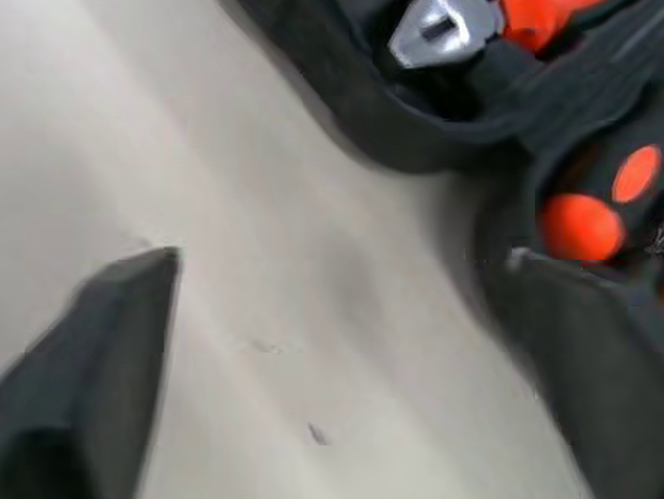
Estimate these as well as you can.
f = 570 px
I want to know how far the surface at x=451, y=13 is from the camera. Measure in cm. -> 16.2
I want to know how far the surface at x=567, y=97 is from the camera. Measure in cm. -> 17.2
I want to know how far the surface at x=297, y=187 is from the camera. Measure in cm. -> 14.9
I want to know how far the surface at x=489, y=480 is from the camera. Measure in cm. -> 14.4
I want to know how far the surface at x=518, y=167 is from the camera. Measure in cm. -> 16.8
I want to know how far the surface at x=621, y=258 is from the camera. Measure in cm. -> 16.7
